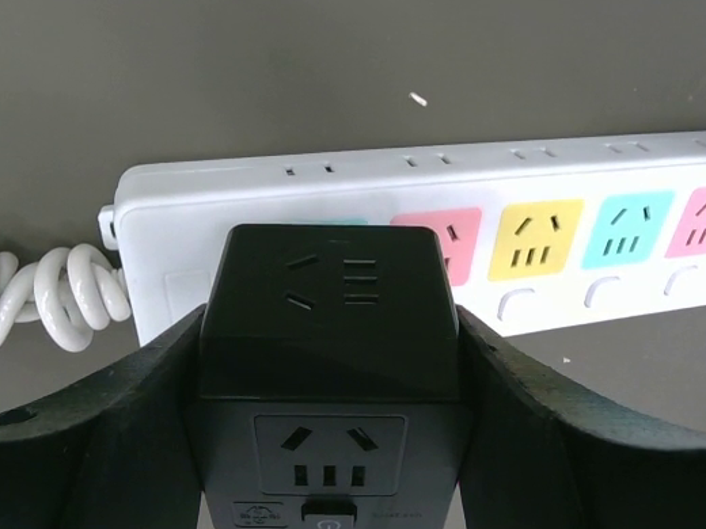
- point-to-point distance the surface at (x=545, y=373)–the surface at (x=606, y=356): 239 millimetres
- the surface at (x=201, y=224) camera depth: 161 millimetres
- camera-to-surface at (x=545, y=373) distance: 98 millimetres
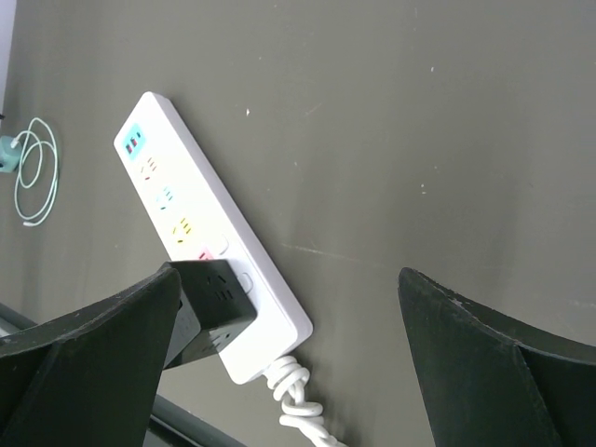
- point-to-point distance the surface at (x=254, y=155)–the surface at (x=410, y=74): 150 millimetres
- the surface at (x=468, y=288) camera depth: 237 millimetres
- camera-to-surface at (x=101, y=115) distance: 482 millimetres
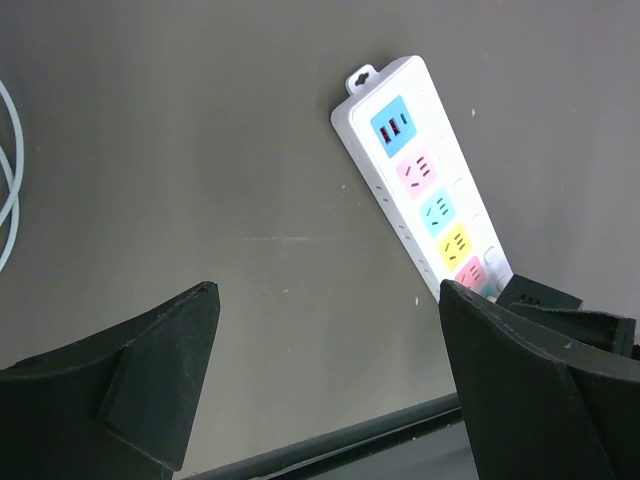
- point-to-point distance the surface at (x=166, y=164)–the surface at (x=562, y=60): 419 millimetres
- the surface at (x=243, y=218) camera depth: 274 millimetres
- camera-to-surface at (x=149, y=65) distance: 226 millimetres
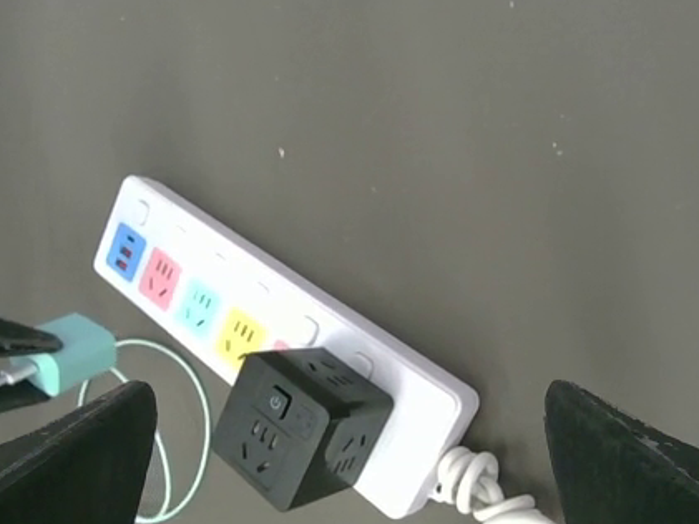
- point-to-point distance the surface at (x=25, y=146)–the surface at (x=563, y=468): 605 millimetres
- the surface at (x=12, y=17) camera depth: 639 millimetres
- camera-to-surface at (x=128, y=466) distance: 131 millimetres
